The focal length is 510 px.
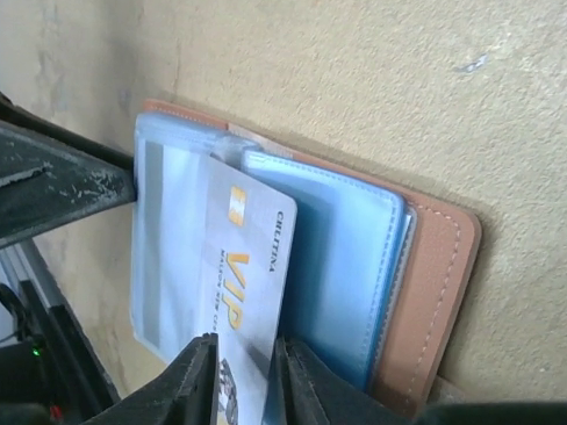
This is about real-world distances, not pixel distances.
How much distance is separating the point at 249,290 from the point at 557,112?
0.091 meters

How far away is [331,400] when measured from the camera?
9.2 centimetres

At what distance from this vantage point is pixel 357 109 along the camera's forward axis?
0.450ft

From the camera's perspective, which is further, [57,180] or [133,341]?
[133,341]

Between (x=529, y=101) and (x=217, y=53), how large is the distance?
11.6 centimetres

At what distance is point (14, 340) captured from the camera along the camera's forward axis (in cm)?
43.0

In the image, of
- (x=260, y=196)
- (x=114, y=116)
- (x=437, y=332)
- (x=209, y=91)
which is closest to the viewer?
(x=437, y=332)

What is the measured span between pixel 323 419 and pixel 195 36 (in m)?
0.159

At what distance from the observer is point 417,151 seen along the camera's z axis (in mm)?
124

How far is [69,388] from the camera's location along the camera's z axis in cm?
35.6

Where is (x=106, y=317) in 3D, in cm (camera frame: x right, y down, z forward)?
(-11.3, 6.7, 31.2)

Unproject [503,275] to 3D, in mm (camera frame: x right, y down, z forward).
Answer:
(47, 14, 110)

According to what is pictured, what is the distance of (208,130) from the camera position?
0.577ft

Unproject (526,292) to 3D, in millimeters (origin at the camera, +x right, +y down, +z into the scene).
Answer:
(50, 17, 106)

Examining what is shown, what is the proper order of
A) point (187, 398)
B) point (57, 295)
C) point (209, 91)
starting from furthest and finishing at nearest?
point (57, 295) → point (209, 91) → point (187, 398)

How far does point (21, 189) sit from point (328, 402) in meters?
0.161

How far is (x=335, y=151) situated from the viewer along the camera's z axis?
0.145 metres

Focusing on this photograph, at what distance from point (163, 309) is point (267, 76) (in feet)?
0.326

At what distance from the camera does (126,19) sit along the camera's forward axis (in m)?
0.245

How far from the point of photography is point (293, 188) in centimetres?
14.0

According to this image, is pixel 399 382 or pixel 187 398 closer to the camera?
pixel 187 398

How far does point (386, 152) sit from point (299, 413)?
6.7 centimetres

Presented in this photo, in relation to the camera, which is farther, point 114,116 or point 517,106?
point 114,116
